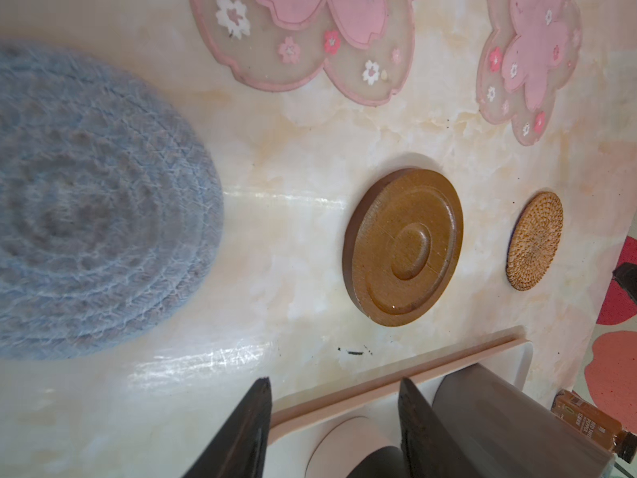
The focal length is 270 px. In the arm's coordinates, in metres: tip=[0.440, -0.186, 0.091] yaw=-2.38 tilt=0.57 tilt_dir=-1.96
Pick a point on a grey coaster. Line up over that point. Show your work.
Grey coaster: at (70, 200)
Where the gripper would land: (265, 302)
Offset right in the picture ≈ -0.071 m
Offset up in the picture ≈ 0.060 m
Picture right, in the arm's axes = (cos(yaw), sin(yaw)) = (cos(-2.38), sin(-2.38)) = (-0.724, -0.690)
Picture up, in the arm's axes = (-sin(yaw), cos(yaw)) = (0.690, -0.724)
Move = offset right * picture right + offset up * picture up = -0.071 * (-0.724, -0.690) + 0.060 * (0.690, -0.724) = (0.093, 0.006) m
Target = tip + move = (0.440, -0.186) + (0.093, 0.006) = (0.533, -0.180) m
Distance to move = sqrt(0.093^2 + 0.006^2) = 0.093 m
Lined up before the move (within 0.02 m)? 0.093 >= 0.02, so no
